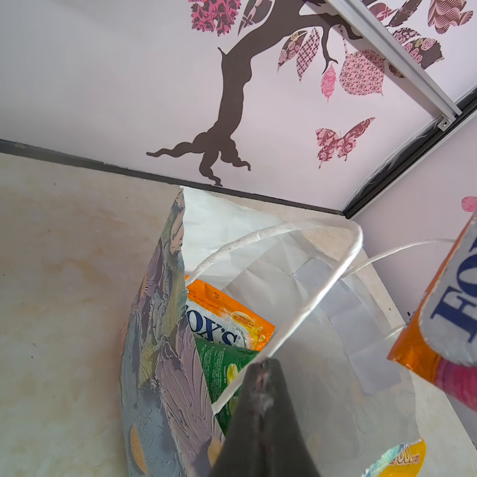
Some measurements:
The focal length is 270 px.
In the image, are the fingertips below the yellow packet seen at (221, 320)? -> yes
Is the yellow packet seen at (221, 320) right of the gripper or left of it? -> left
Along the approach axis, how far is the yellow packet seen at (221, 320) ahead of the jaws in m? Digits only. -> 0.149
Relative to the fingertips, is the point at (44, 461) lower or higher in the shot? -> lower
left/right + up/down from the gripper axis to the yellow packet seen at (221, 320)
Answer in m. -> left 0.040, down 0.120
